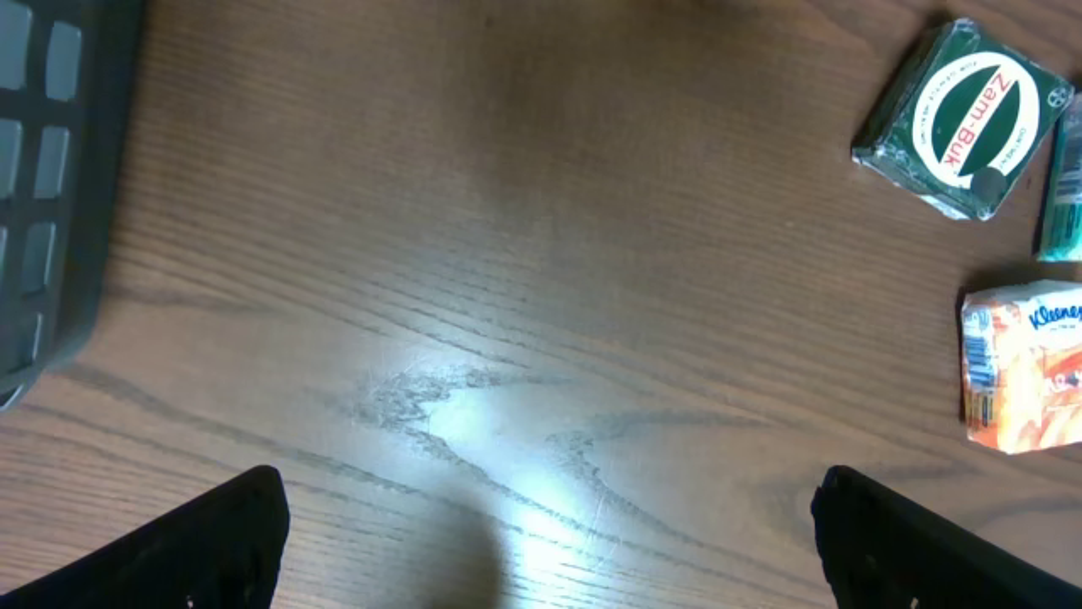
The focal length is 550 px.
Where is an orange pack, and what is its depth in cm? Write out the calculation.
Pixel: (1023, 366)
Opposite edges: (1020, 285), (1020, 452)
Apparent size = 452 - 285 = 167 px
Actual size ≈ 7.7 cm
Distance = focal length * actual size / apparent size = 550 * 7.7 / 167 = 25.4 cm
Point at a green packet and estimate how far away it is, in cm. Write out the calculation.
Pixel: (964, 117)
Opposite edges: (892, 77), (1027, 162)
Apparent size = sqrt((1027 - 892)^2 + (162 - 77)^2) = 160 px
Actual size ≈ 6.6 cm
Distance = focal length * actual size / apparent size = 550 * 6.6 / 160 = 22.7 cm
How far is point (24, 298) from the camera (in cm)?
19.9
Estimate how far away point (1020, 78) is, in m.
0.23
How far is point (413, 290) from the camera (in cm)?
26.0
